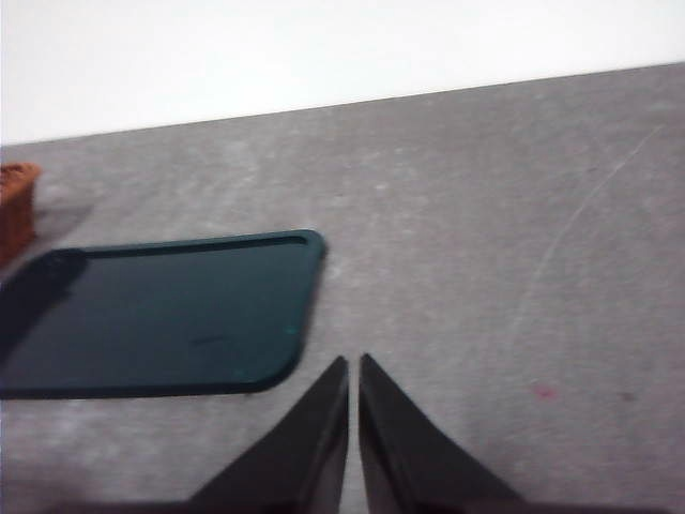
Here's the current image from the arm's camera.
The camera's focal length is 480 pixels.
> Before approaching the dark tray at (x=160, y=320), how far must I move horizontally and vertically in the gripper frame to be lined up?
13.5 cm to the left / 9.4 cm down.
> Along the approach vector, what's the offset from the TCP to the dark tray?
19.7 cm.
